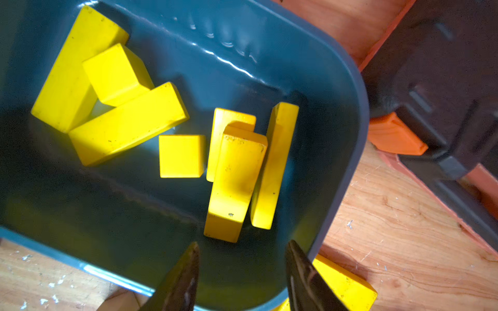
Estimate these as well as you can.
Q: To approach the long yellow bar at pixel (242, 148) from the side facing the paler yellow block at pixel (66, 99), do I come in from the right or left, in the camera view?
A: left
Q: If a detector's box for the long yellow bar landed squarely on the paler yellow block at pixel (66, 99), is the box displaced to the right or left of where it belongs?
A: left
